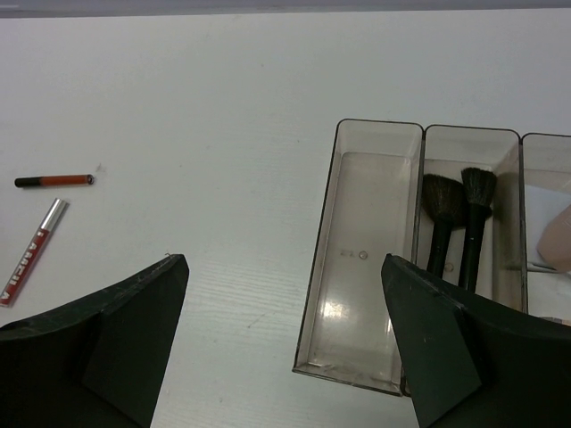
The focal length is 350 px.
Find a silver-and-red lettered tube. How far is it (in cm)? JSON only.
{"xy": [40, 238], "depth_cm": 40.3}
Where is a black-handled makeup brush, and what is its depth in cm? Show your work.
Position in the image: (478, 182)
Edge pixels: (476, 284), (479, 169)
Apparent size = sqrt((479 - 476)**2 + (284 - 169)**2) = 115 px
True size ~ 10.9 cm
Depth = focal length * true size / apparent size = 350 * 10.9 / 115 = 33.2 cm
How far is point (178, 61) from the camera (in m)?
0.47
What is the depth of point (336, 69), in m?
0.42
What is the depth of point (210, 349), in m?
0.33
